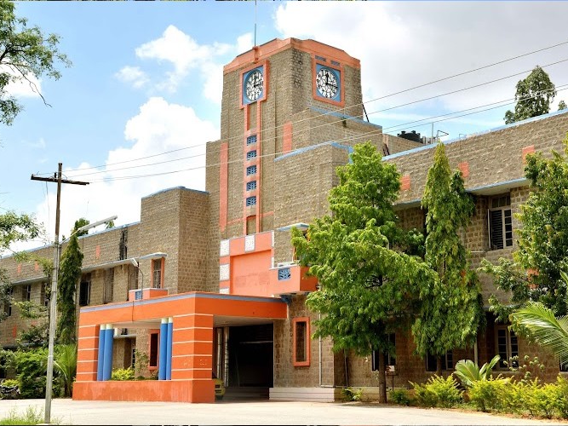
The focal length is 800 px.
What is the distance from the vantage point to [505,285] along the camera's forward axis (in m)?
21.5

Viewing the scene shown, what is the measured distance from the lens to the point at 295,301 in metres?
29.6

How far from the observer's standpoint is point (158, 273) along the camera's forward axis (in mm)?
37725

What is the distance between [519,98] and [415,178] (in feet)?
42.6

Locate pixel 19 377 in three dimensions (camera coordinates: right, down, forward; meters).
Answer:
(-12.79, 7.92, 38.65)

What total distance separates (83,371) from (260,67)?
1530 cm

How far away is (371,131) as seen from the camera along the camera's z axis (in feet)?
116

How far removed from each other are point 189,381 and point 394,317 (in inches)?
284

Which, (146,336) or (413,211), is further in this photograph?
(146,336)

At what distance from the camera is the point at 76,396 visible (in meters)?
32.5

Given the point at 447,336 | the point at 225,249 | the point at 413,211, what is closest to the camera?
the point at 447,336

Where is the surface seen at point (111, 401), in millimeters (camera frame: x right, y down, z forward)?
(-6437, 7024, 29762)

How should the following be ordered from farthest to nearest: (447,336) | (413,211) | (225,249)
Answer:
(225,249), (413,211), (447,336)

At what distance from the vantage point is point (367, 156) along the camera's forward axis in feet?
83.5

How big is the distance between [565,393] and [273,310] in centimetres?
1286

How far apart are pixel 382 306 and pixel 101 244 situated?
23435 mm

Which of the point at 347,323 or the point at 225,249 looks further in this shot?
the point at 225,249

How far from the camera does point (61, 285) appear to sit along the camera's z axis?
137 ft

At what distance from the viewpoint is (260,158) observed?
1395 inches

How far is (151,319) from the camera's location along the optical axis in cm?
2971

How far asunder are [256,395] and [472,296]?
500 inches

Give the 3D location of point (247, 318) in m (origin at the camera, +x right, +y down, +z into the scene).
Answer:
(-1.34, 3.86, 29.27)

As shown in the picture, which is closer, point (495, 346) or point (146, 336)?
point (495, 346)
